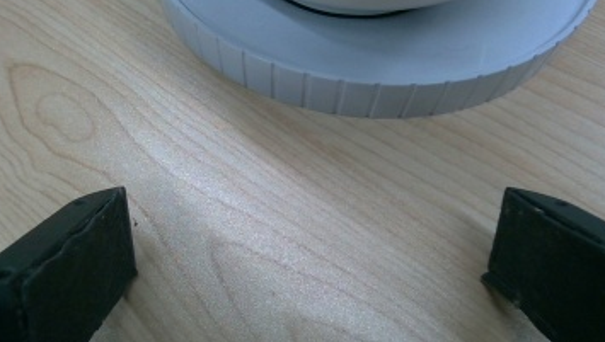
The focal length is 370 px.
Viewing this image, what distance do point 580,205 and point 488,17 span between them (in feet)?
0.208

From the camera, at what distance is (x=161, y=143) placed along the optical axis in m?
0.110

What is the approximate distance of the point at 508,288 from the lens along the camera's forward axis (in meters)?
0.086

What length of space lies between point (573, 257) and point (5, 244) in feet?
0.423

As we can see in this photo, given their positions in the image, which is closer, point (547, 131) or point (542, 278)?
point (542, 278)

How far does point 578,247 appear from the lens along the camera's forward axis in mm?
66

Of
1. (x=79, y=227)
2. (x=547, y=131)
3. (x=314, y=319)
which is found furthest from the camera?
(x=547, y=131)

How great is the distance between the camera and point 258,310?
89 mm

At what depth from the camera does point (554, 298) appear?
71mm

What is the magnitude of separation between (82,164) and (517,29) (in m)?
0.140

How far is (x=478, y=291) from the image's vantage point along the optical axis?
94mm

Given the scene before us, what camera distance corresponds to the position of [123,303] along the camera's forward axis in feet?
0.287

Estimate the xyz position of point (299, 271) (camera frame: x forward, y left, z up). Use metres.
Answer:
(0.094, 0.001, -0.026)

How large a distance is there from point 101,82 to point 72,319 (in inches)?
3.36

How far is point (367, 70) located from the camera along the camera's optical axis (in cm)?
10.9

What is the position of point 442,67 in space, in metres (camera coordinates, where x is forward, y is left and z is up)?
(0.112, -0.041, 0.030)

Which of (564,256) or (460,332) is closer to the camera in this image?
(564,256)

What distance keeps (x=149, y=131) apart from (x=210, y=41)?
0.034 metres

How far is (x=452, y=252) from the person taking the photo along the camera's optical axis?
9.8 cm

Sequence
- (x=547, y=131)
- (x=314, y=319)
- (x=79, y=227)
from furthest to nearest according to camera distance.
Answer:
(x=547, y=131) → (x=314, y=319) → (x=79, y=227)

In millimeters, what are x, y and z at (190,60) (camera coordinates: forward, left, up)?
(126, 39, 38)

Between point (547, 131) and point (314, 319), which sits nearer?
point (314, 319)

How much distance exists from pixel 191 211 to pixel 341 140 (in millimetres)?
49
